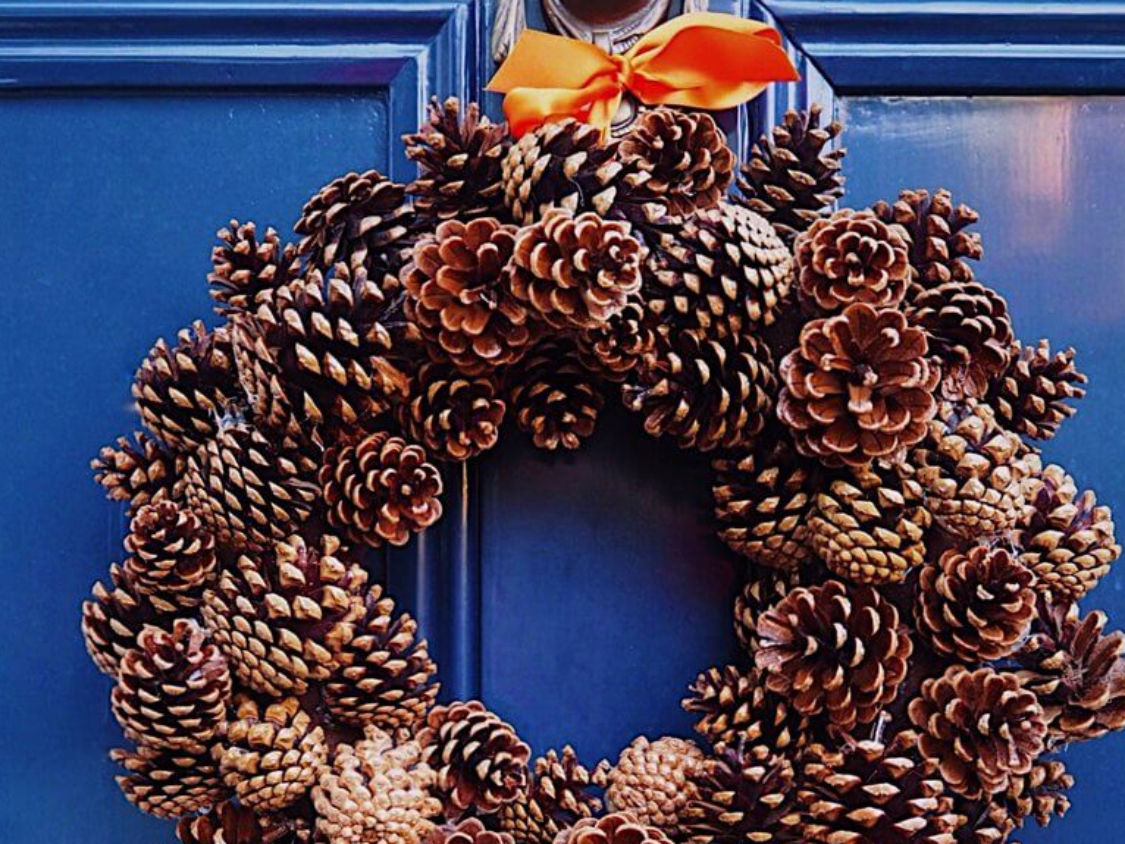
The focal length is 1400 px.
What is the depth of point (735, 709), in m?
0.612
